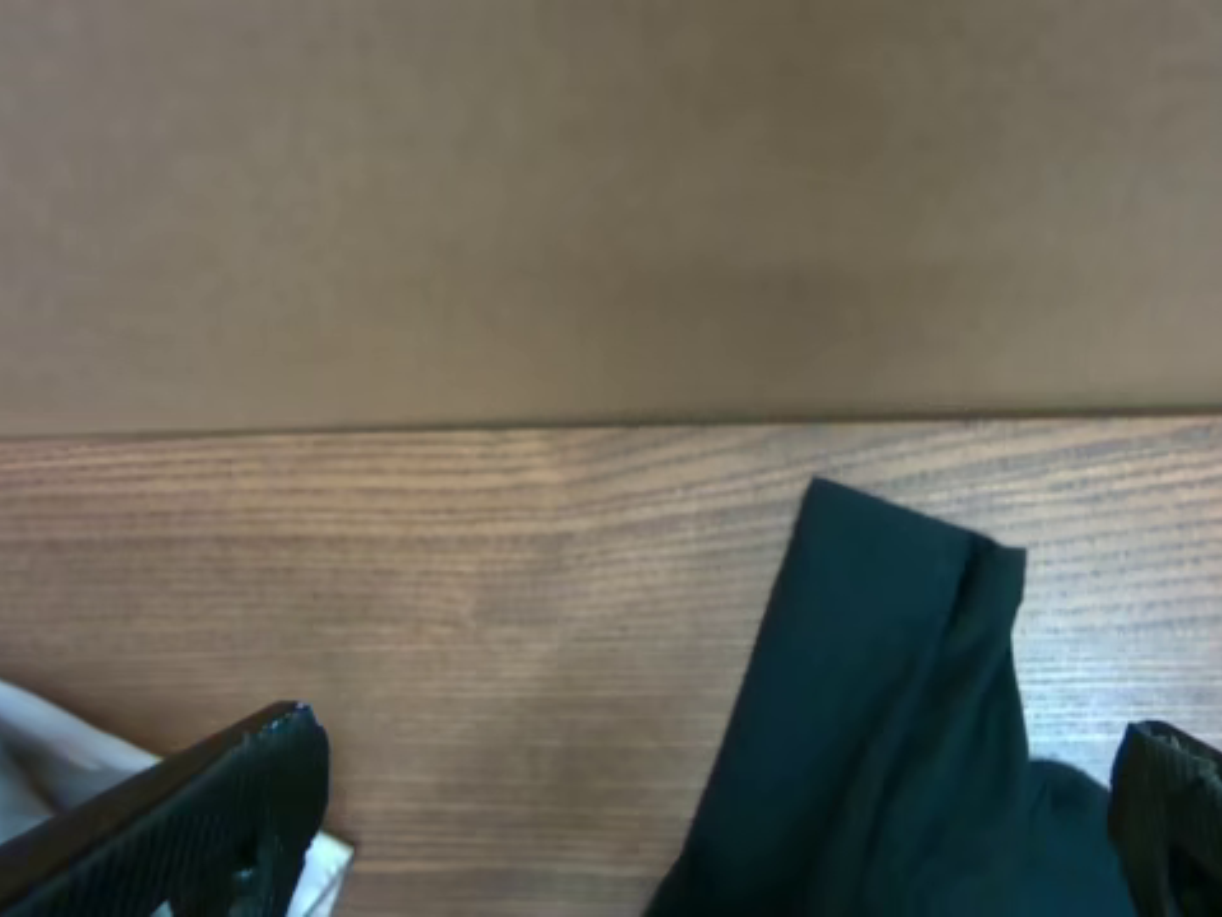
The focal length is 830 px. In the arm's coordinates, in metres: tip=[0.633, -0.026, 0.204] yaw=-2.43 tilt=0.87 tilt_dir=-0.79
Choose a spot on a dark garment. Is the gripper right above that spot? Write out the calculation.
Dark garment: at (882, 811)
Spot straight below the gripper: (765, 799)
Offset right in the picture ≈ 0.036 m
Offset up in the picture ≈ -0.004 m
Picture right, in the arm's axes = (cos(yaw), sin(yaw)) = (cos(-2.43), sin(-2.43)) = (-0.757, -0.653)
Picture up, in the arm's axes = (-sin(yaw), cos(yaw)) = (0.653, -0.757)
Move = offset right * picture right + offset up * picture up = 0.036 * (-0.757, -0.653) + (-0.004) * (0.653, -0.757) = (-0.030, -0.020) m
Target = tip + move = (0.633, -0.026) + (-0.030, -0.020) = (0.603, -0.046) m
Length of the move = sqrt((-0.030)^2 + (-0.020)^2) = 0.036 m
Lined up (within 0.02 m)? 0.036 >= 0.02, so no
